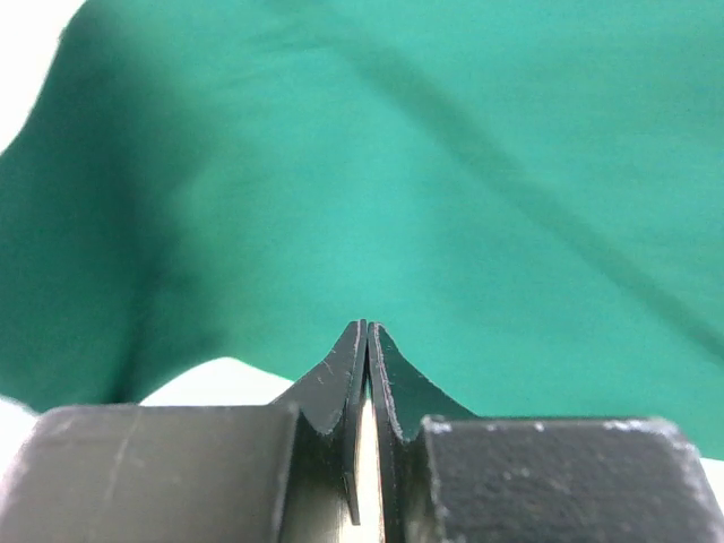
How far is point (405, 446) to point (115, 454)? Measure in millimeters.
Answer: 25
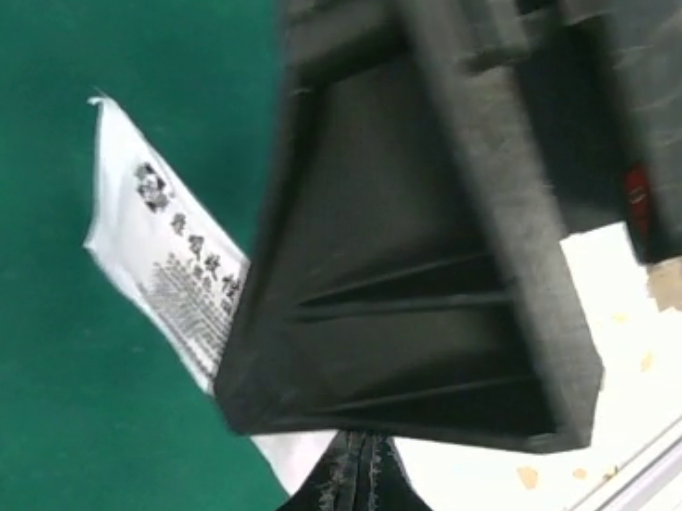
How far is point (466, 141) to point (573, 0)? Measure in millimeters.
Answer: 27
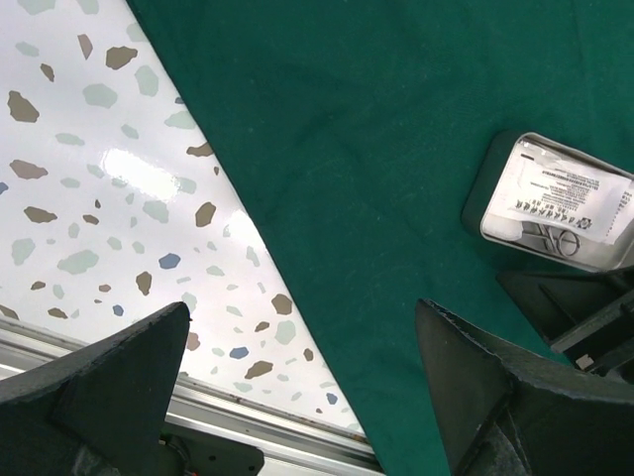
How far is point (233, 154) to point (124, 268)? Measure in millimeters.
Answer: 119
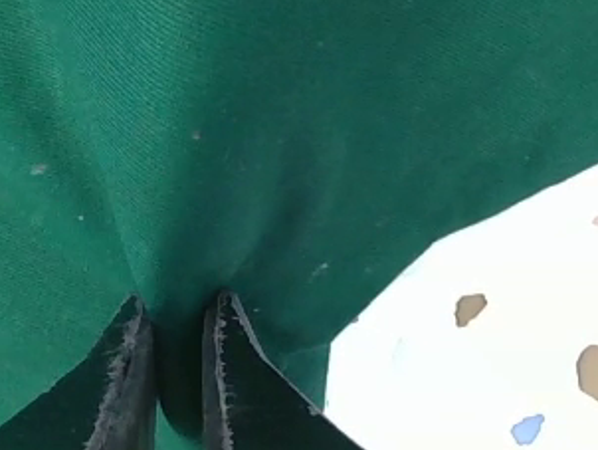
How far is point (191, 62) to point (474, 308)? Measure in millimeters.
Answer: 97
